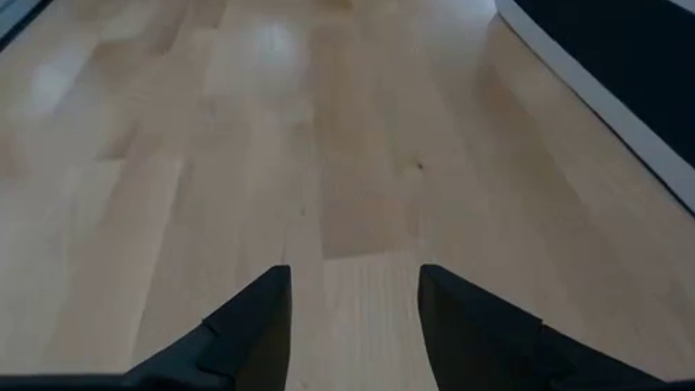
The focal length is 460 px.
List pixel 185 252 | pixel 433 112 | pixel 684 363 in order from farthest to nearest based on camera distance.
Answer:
pixel 433 112, pixel 185 252, pixel 684 363

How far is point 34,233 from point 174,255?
0.323 feet

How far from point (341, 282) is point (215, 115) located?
17.8cm

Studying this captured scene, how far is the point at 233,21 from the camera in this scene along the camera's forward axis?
17.62 inches

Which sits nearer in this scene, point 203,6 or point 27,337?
point 27,337

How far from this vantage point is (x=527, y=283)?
209 millimetres

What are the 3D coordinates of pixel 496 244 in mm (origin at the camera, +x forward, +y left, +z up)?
(225, -71, -24)

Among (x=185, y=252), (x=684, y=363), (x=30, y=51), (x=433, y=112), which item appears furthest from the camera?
(x=30, y=51)

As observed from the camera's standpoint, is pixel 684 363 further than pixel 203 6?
No

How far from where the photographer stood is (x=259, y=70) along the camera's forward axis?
0.369 m

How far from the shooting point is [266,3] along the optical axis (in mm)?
471

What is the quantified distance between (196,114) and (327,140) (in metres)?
0.109

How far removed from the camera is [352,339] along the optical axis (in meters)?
0.194

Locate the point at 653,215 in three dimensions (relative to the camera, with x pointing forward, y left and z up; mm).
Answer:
(230, -147, -10)

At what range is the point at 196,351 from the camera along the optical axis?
0.064 m

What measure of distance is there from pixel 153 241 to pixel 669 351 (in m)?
0.242

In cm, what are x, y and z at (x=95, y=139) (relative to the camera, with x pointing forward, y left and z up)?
(32.1, 18.6, 4.2)

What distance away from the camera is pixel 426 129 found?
0.294 metres

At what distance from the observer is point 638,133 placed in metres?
0.248

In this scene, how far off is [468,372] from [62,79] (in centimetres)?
45.0

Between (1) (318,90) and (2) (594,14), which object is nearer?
(2) (594,14)

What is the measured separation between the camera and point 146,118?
0.335m

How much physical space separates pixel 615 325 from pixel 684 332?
2.4 centimetres
